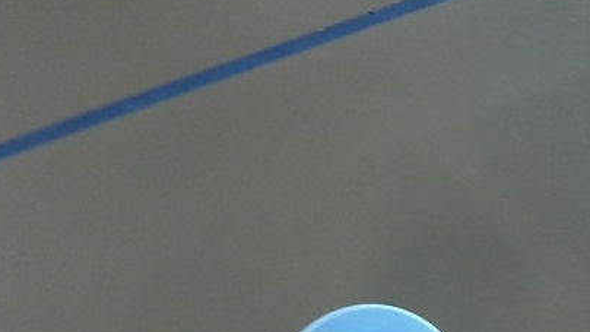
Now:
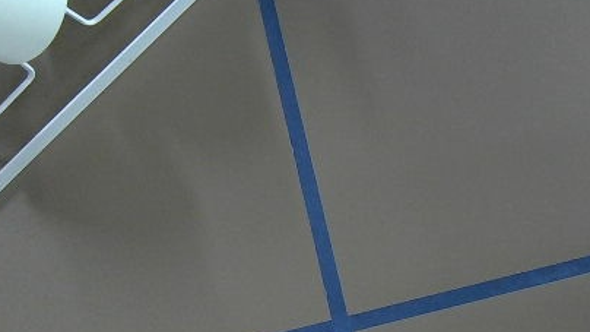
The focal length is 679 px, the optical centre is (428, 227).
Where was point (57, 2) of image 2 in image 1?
out of view
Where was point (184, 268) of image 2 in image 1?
out of view
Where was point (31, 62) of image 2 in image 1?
out of view
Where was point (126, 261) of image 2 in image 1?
out of view
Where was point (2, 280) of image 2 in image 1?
out of view
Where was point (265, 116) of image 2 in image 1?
out of view
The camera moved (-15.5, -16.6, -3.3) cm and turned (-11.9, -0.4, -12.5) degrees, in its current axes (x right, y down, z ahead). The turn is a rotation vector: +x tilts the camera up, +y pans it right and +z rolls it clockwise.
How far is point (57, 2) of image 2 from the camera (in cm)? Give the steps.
In image 1: out of view, so can't triangulate
Depth ≈ 33.0 cm
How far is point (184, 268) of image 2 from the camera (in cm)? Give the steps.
In image 1: out of view, so can't triangulate
Depth ≈ 41.2 cm
